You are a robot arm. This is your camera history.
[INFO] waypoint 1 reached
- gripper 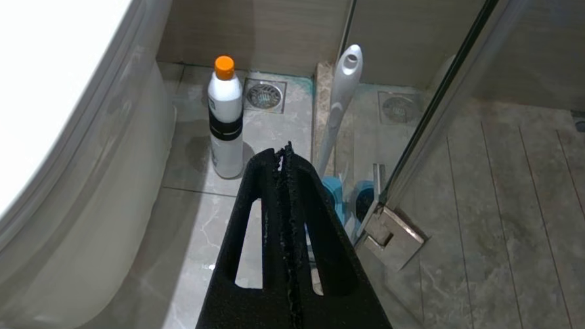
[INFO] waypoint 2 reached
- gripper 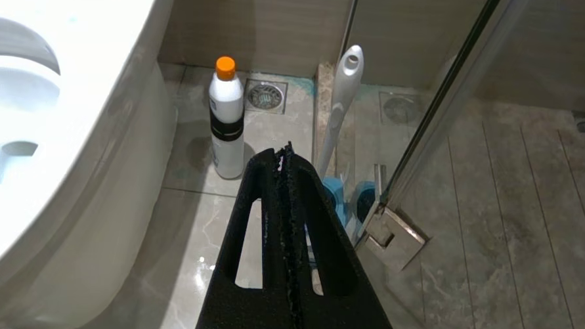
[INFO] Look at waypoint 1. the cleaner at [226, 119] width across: 6.1 centimeters
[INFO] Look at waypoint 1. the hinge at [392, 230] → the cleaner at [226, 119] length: 37.6 centimeters
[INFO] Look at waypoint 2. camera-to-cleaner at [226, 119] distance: 74.7 centimeters
